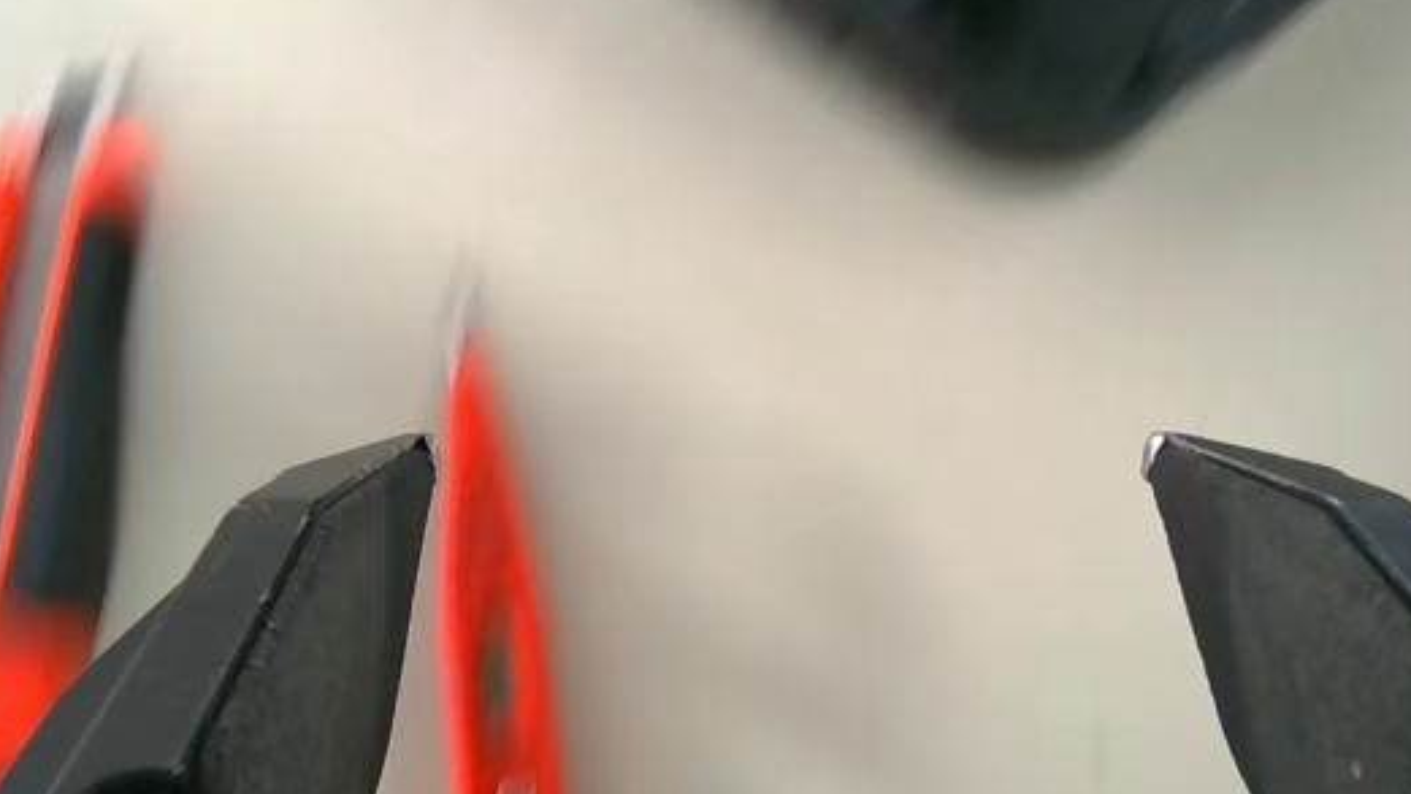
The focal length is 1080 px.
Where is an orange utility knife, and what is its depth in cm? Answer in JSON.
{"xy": [507, 768], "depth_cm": 15.6}
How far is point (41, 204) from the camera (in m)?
0.18
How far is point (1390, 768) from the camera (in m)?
0.07
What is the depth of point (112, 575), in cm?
16.4
